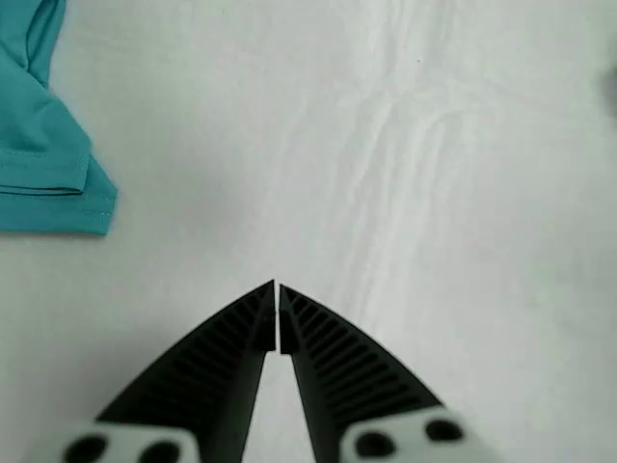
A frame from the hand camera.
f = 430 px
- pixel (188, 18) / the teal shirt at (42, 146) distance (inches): 3.5
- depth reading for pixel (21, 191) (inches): 8.1
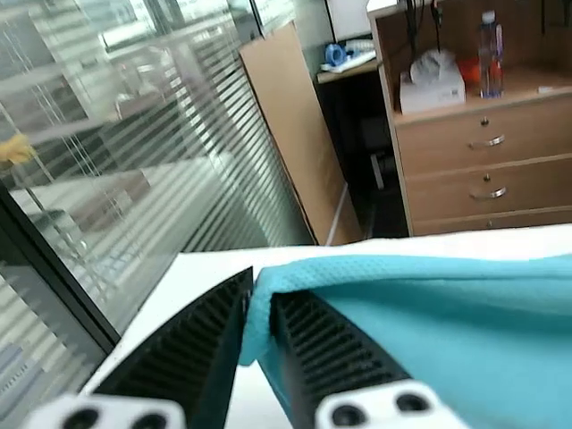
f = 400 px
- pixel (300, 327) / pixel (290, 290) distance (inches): 0.8
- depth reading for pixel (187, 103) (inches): 38.8
